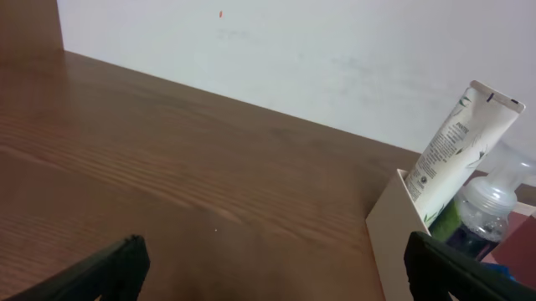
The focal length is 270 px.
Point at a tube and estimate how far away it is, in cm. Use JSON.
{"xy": [484, 113], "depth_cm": 24.8}
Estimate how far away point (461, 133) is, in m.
0.26
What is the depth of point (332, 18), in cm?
50.1
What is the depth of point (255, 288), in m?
0.26
